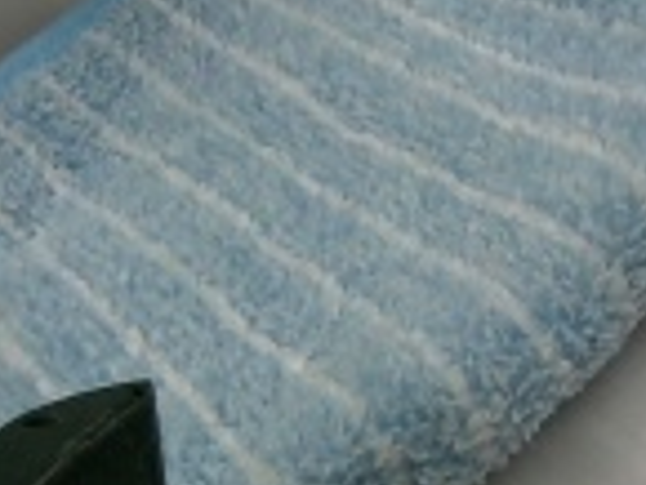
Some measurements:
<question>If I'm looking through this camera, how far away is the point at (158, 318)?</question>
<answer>16.9 cm.</answer>
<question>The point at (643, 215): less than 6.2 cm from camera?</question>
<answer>No.</answer>
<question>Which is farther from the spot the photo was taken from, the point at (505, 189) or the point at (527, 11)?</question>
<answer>The point at (527, 11).</answer>
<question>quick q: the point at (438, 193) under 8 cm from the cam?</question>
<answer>No.</answer>
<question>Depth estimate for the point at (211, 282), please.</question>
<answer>16.9 cm.</answer>
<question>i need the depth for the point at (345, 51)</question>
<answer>19.3 cm.</answer>
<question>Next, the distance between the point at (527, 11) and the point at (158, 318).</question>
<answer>8.4 cm.</answer>
